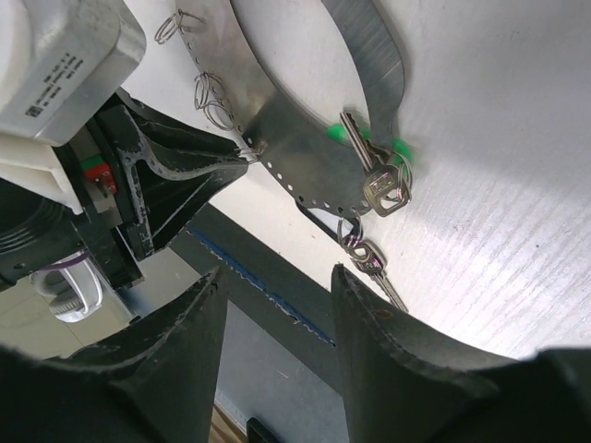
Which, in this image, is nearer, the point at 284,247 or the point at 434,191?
the point at 434,191

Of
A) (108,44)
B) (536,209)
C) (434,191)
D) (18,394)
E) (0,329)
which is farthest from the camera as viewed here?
(0,329)

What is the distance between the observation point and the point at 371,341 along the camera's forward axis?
83 mm

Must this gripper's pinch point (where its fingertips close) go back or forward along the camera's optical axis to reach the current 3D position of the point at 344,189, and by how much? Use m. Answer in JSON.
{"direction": "forward", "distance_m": 0.067}

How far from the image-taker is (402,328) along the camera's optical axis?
0.09 metres

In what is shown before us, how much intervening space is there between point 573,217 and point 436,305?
89mm

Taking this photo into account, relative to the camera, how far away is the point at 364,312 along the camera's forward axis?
0.315ft

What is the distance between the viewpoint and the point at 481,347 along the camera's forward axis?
212 millimetres

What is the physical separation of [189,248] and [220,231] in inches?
3.25

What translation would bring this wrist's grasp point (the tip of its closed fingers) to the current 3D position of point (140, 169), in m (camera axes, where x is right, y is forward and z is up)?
(-0.058, 0.014, 0.041)

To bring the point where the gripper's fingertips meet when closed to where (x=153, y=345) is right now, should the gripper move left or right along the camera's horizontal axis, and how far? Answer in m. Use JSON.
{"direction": "left", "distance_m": 0.021}

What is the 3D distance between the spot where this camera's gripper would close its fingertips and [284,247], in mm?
143

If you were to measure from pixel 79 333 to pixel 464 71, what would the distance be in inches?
114.31

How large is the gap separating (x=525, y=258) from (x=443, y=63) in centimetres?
8.7

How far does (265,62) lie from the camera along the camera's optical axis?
0.680 feet

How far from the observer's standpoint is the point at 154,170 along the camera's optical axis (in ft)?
0.51

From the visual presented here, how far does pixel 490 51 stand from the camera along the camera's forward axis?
137mm

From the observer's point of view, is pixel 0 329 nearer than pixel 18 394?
No

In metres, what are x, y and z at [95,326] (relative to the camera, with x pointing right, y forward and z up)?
(-1.326, 2.578, -0.695)

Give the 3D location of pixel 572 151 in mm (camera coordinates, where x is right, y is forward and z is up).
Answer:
(93, 137, 23)

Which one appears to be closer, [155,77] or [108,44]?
[108,44]

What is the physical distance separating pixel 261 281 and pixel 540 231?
0.23m

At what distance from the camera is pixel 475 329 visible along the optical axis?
0.21m

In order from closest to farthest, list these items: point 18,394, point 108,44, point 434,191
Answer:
point 18,394, point 108,44, point 434,191

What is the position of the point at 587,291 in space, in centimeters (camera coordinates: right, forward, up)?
(11.4, 15.8, -2.7)

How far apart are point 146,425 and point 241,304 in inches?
13.62

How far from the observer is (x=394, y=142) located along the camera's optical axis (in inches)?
7.14
